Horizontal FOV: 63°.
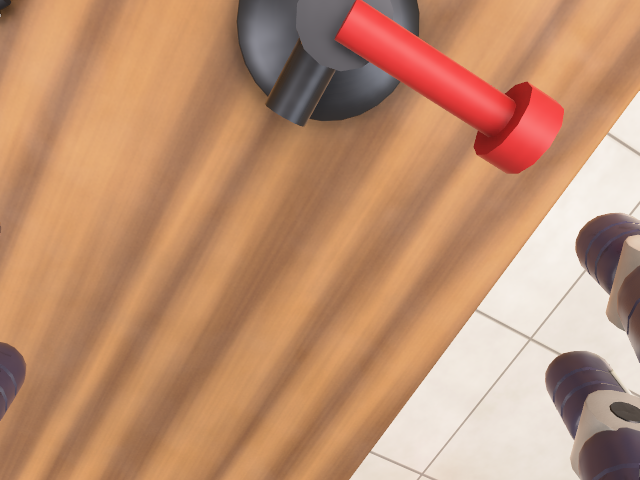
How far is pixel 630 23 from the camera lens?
1.022 feet

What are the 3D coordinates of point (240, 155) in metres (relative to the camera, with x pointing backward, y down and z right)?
(-0.331, -0.054, -0.051)

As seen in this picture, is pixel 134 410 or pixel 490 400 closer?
pixel 134 410

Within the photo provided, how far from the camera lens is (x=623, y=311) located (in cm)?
14.6

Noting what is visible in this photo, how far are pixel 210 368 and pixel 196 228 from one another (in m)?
0.110

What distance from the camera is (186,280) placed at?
360 millimetres

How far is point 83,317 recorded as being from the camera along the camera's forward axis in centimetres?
36.7

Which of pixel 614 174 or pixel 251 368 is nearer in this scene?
pixel 251 368

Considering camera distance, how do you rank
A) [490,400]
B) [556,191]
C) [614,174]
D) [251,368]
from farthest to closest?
1. [490,400]
2. [614,174]
3. [251,368]
4. [556,191]

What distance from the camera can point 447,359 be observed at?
1.337m

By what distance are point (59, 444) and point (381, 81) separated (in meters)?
0.362

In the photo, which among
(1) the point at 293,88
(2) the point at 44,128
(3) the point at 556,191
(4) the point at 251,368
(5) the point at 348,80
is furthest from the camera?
(4) the point at 251,368

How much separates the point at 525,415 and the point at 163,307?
131.0 centimetres

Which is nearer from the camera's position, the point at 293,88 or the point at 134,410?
the point at 293,88

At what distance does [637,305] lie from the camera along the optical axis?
0.448 ft

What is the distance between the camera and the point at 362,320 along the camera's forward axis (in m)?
0.376

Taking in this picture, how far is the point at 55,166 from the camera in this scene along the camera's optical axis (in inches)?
12.96

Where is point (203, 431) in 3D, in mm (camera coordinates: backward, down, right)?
(-406, 150, -91)

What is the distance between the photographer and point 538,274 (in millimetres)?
1261

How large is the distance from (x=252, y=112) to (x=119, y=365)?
0.689ft

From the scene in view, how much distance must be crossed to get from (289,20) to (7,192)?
211 millimetres

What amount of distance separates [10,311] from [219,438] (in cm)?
17.9

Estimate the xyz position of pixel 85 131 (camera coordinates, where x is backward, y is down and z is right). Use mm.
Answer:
(-322, -67, -145)
